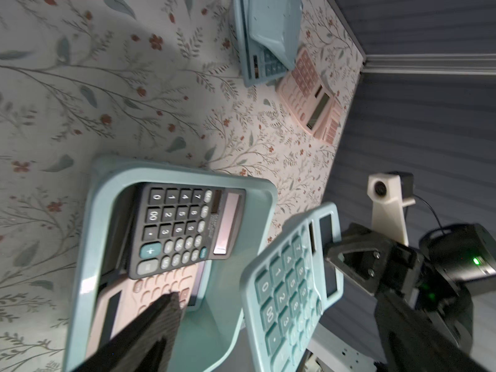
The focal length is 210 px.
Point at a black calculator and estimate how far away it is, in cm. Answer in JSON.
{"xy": [187, 220], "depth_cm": 27.3}
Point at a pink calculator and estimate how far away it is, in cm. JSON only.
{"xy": [313, 105], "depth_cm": 50.2}
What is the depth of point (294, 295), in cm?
17.3
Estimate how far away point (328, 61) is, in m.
0.537
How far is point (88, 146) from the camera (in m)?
0.243
